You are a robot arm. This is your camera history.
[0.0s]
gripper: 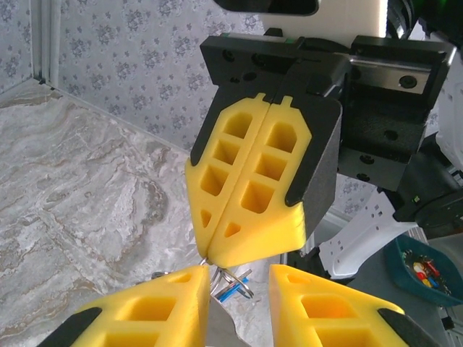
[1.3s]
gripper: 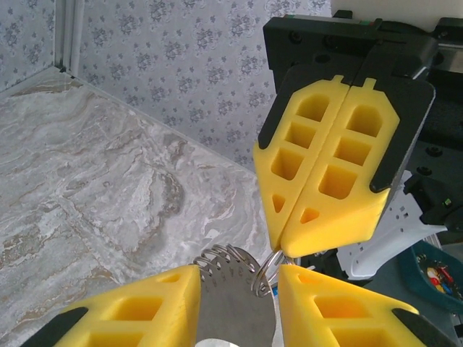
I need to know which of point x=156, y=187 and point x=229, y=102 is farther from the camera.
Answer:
Point x=229, y=102
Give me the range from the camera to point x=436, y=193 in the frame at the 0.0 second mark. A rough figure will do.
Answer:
33 centimetres
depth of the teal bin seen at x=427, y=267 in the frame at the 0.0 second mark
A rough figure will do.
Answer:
86 centimetres
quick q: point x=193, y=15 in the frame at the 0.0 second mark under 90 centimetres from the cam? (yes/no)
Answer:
Yes
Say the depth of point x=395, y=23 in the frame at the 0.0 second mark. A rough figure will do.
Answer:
14 centimetres
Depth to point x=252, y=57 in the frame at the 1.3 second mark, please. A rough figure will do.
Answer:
65 centimetres
